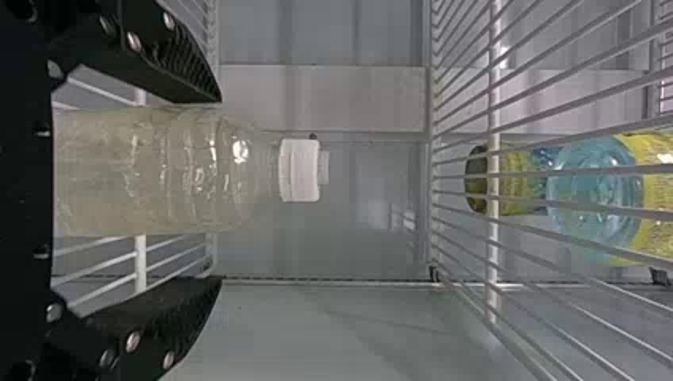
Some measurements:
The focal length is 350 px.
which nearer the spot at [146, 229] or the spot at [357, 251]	The spot at [146, 229].
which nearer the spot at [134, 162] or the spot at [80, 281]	The spot at [134, 162].
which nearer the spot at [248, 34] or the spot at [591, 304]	The spot at [591, 304].
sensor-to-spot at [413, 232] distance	46.4 cm.
